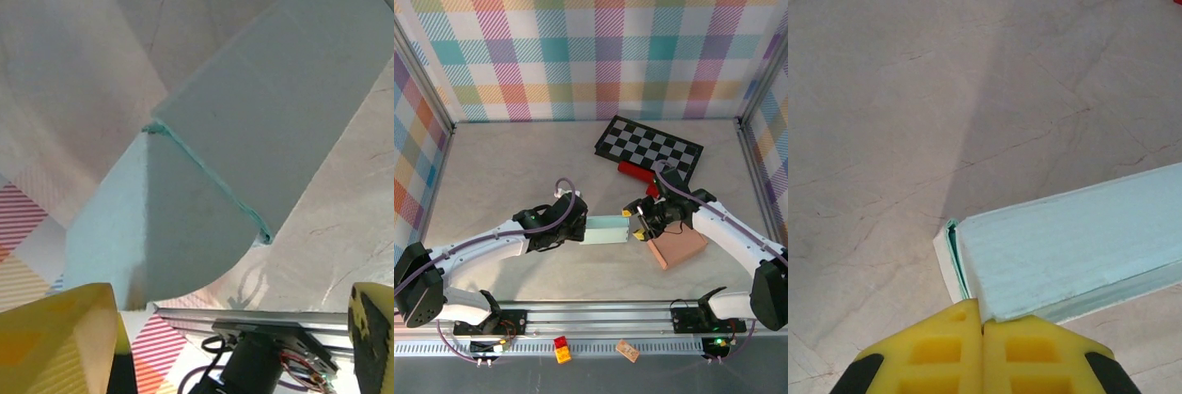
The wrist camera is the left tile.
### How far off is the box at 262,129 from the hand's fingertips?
4.3 cm

